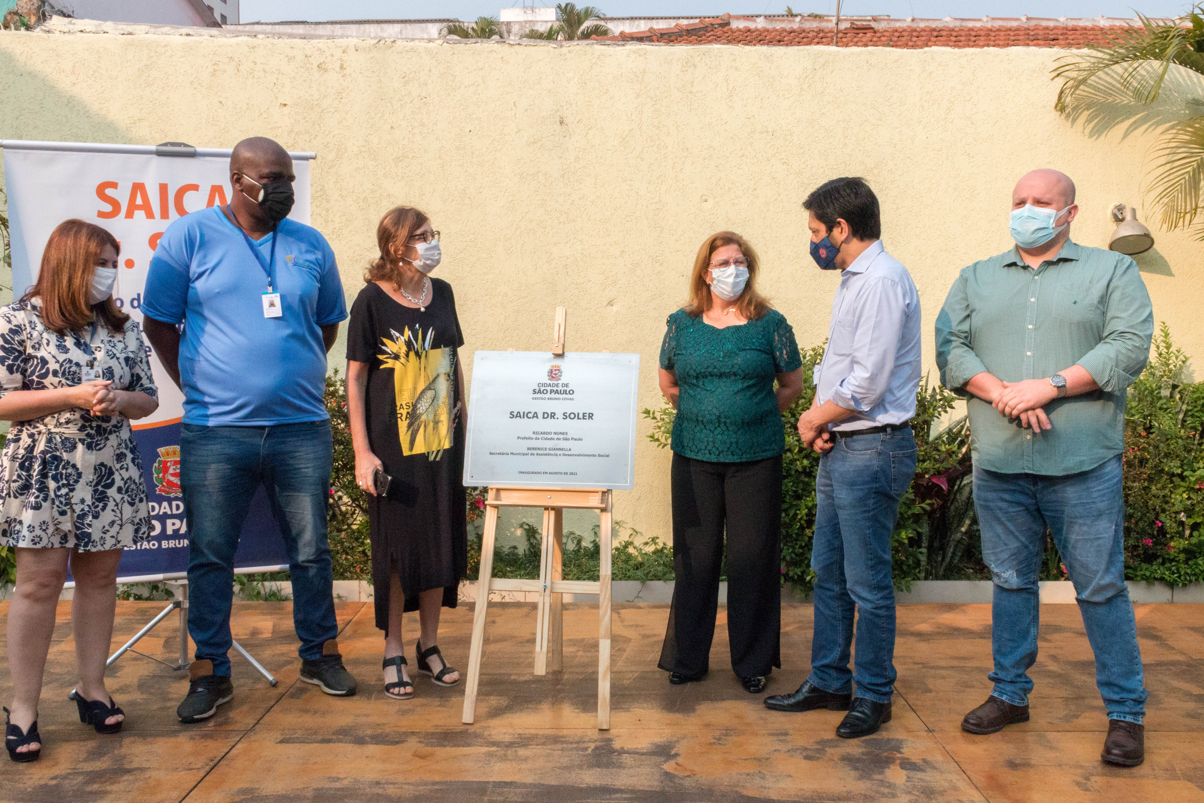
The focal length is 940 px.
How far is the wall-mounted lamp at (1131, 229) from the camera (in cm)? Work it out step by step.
Edges: (1131, 207), (1131, 255)
Actual size ≈ 30.3 cm
Apparent size = 255 − 207 = 48 px
Distance from the camera = focal length × actual size ÷ apparent size = 940 × 30.3 ÷ 48 = 593.4 cm
